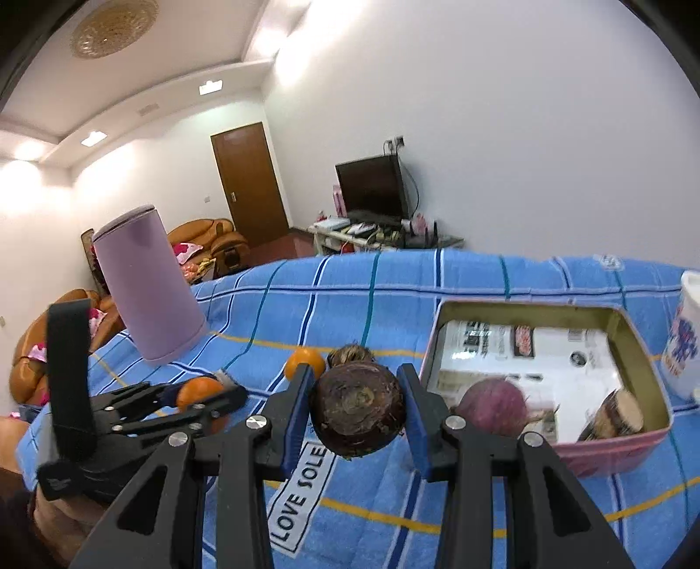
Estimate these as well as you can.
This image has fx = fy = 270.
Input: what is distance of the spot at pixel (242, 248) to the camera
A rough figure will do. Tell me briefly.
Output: Approximately 317 centimetres.
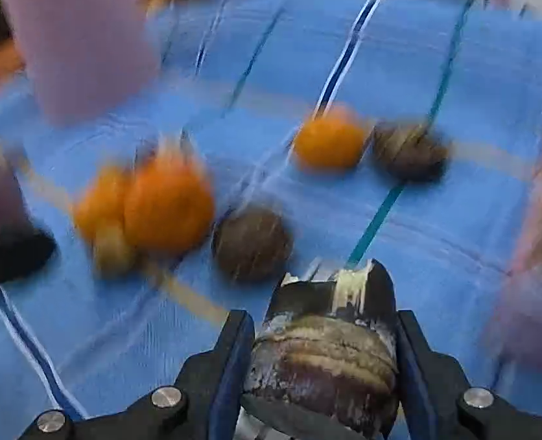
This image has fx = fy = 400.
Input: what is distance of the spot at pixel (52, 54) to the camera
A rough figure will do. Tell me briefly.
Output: Approximately 31 centimetres.
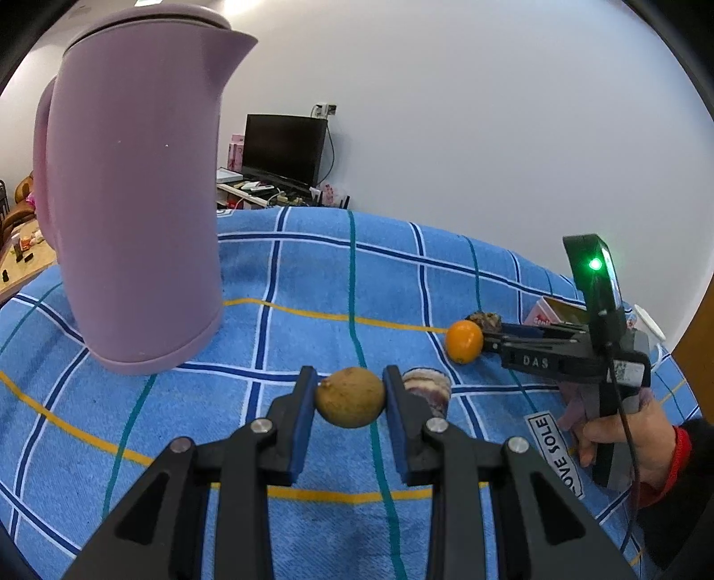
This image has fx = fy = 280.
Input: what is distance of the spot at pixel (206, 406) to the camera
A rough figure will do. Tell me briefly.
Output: Approximately 15 centimetres.
